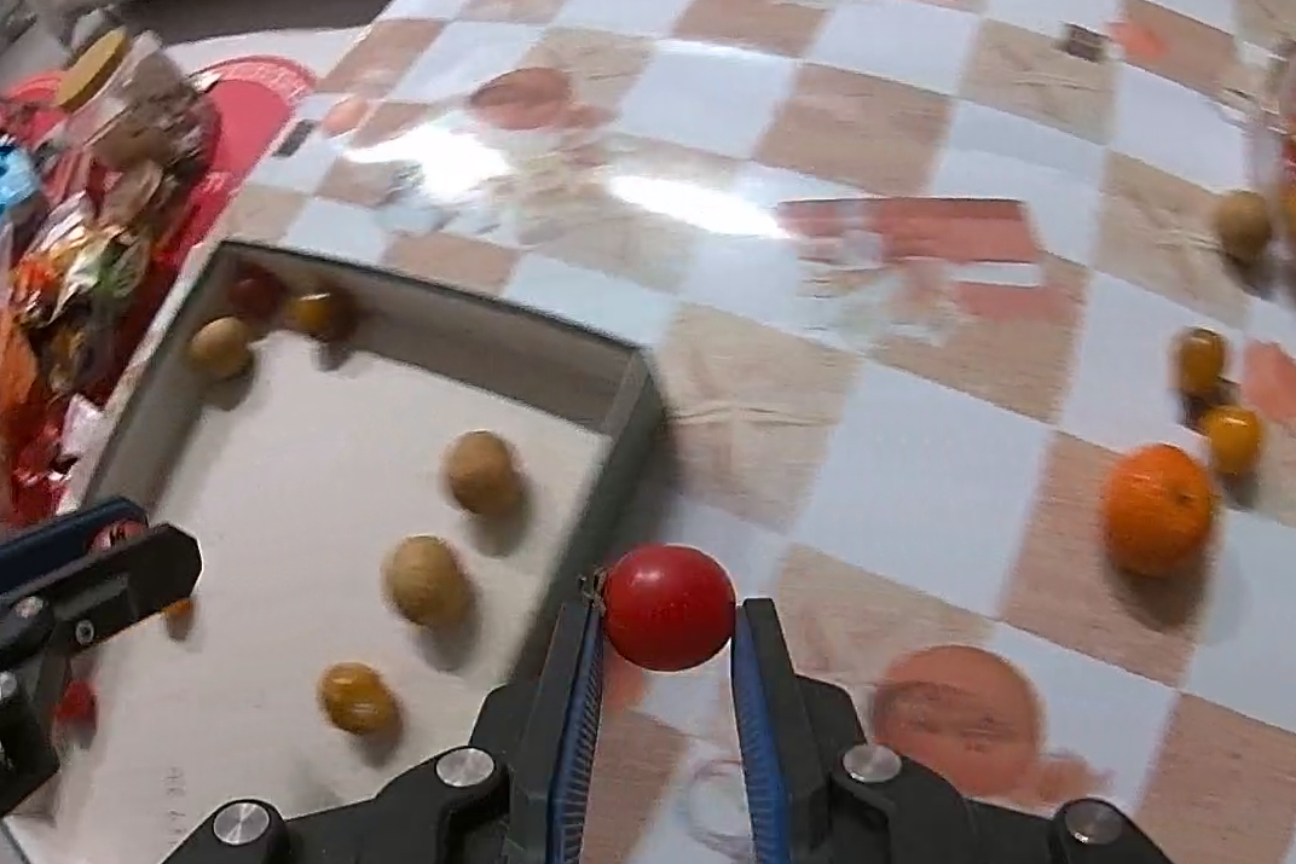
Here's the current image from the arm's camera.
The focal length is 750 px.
### left or right: which way does the small red tomato at 670,598 go to reach the orange at 1153,490?
right

### is a 4 cm opening between the fingers wide enough for the small red tomato at 670,598? Reply YES or NO.
YES

### would the small red tomato at 670,598 travel farther from the camera or closer to it on its way to the orange at 1153,490?
farther

